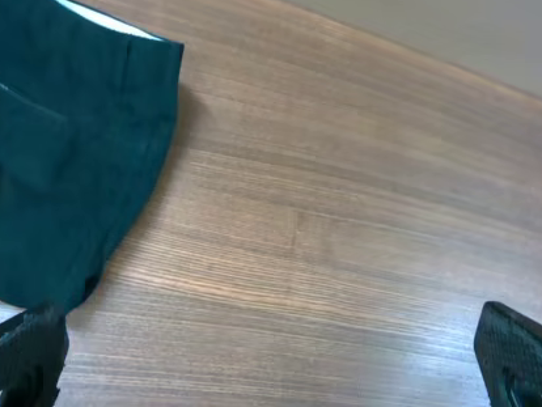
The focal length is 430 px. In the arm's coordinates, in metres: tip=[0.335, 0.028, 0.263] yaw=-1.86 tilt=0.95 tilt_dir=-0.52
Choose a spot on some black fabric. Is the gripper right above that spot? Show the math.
Black fabric: pixel (16, 100)
Going straight down, the gripper lands at: (160, 362)
Error right in the picture: about -0.141 m
Error up in the picture: about 0.187 m
Picture right, in the arm's axes = (cos(yaw), sin(yaw)) = (cos(-1.86), sin(-1.86)) = (-0.285, -0.958)
Picture up, in the arm's axes = (-sin(yaw), cos(yaw)) = (0.958, -0.285)
Move = error right * picture right + error up * picture up = -0.141 * (-0.285, -0.958) + 0.187 * (0.958, -0.285) = (0.219, 0.082) m
Target = tip + move = (0.335, 0.028) + (0.219, 0.082) = (0.554, 0.110) m
Distance to move = sqrt(0.219^2 + 0.082^2) = 0.234 m
Lined up (within 0.02 m)? 0.234 >= 0.02, so no
